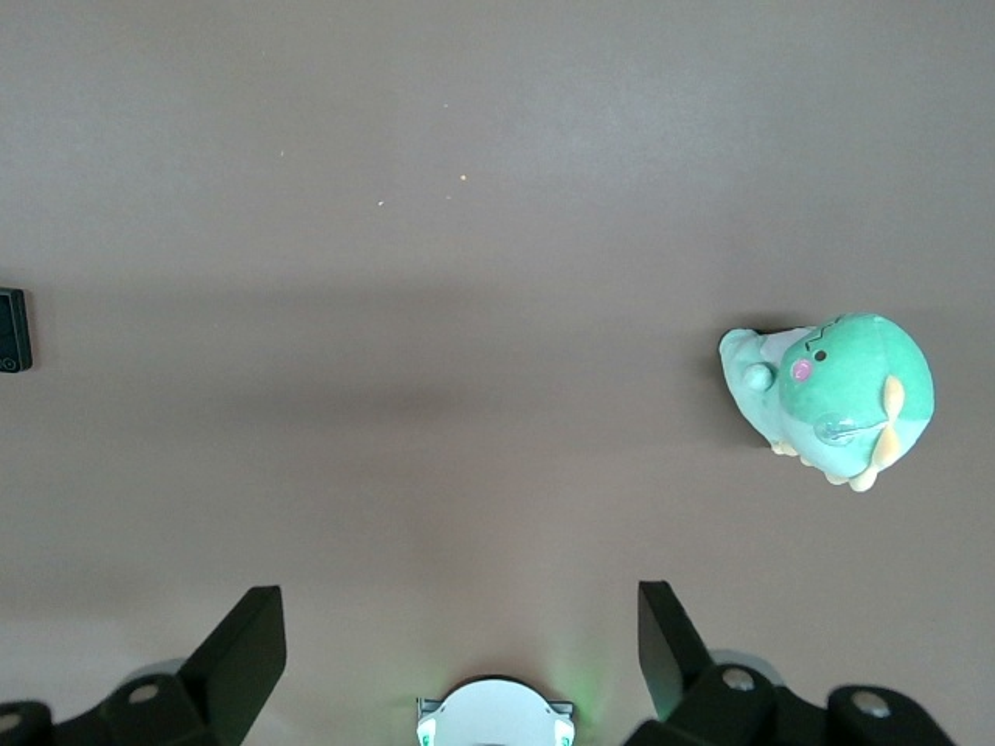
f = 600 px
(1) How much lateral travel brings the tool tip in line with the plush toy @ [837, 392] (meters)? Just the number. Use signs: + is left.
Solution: -0.256
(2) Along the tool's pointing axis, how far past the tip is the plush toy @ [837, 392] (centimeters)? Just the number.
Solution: 27.0
